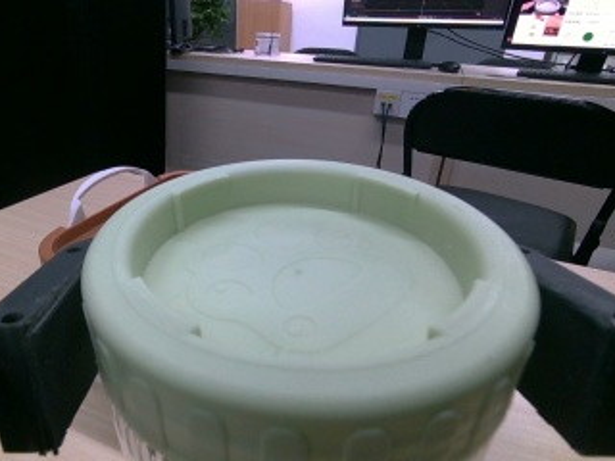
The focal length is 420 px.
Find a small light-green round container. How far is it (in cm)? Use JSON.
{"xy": [312, 296], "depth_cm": 8.0}
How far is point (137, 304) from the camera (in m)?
0.062
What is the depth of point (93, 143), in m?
1.533
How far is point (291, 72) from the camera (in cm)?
152.5
